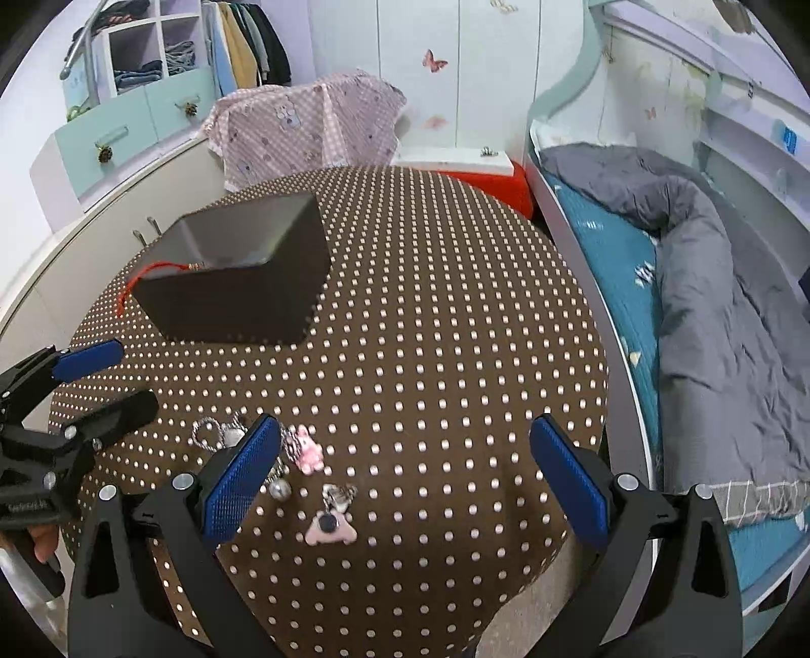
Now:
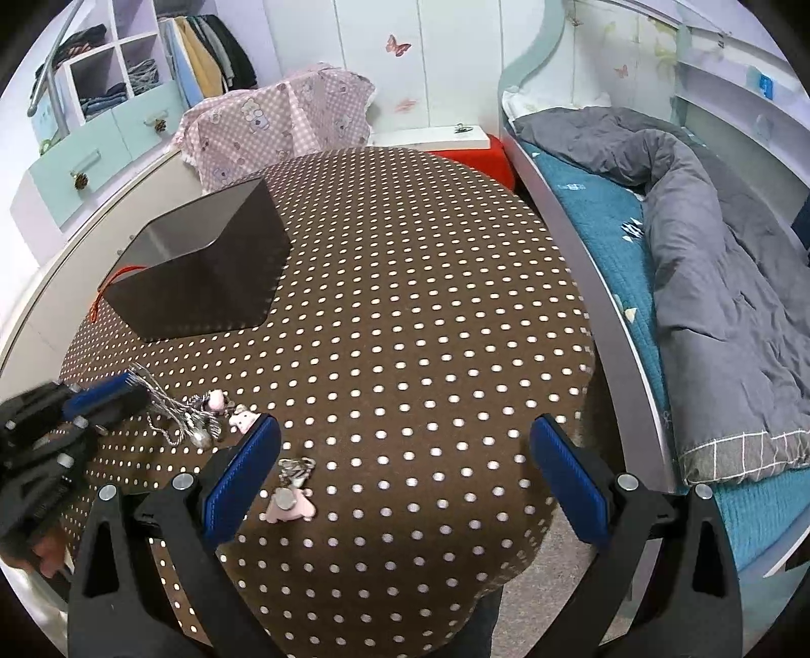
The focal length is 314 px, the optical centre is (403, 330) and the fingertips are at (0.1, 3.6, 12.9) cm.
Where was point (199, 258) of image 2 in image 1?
[251, 272]
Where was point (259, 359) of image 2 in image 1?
[298, 379]
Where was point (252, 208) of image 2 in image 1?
[302, 227]
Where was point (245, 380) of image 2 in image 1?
[283, 400]
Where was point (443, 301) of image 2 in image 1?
[463, 330]
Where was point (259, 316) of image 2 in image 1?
[299, 335]
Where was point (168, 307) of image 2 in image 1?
[204, 313]
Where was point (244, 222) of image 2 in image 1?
[294, 241]
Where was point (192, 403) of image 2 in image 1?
[224, 416]
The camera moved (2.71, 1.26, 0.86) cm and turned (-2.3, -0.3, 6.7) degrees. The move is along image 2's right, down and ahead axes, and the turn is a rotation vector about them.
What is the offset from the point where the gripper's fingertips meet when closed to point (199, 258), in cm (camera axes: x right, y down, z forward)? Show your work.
Same point in image 1: (251, 272)
Lens distortion: too large to triangulate
Depth by eye ≈ 14.5 cm
Right of the camera ≈ -11.4 cm
Down from the camera ≈ -4.0 cm
From the fingertips = (right, down, depth) - fingertips = (-11.4, -4.0, 14.5) - (0.1, 3.6, 12.9) = (-11.5, -7.6, 1.6) cm
Between the fingers? no
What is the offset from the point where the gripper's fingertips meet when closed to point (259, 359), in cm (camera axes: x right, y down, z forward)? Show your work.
Same point in image 1: (298, 379)
Lens distortion: too large to triangulate
Depth by eye ≈ 17.4 cm
Right of the camera ≈ -8.6 cm
Down from the camera ≈ 1.7 cm
From the fingertips = (right, down, depth) - fingertips = (-8.6, 1.7, 17.4) - (0.1, 3.6, 12.9) = (-8.7, -1.9, 4.5) cm
Between the fingers? no
